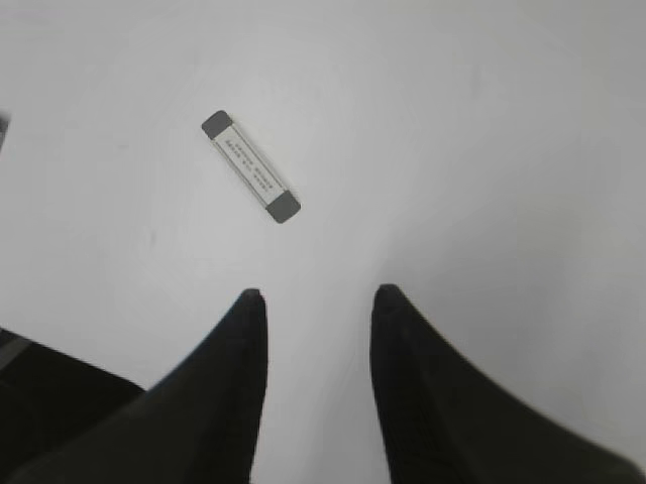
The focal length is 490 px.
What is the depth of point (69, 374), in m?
0.245
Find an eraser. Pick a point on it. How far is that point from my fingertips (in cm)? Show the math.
Where the fingertips would meet: pixel (320, 327), depth ≈ 12.1 cm
Eraser: pixel (251, 164), depth ≈ 24.2 cm
Ahead = object depth − fingertip depth = 24.2 − 12.1 = 12.1 cm
Right of the fingertips ≈ -3.5 cm
Down from the fingertips ≈ -5.4 cm
Distance = √(ahead² + right² + down²) = √(12.1² + (-3.5)² + (-5.4)²) = 13.7 cm
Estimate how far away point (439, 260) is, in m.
0.247
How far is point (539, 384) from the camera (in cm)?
24.2
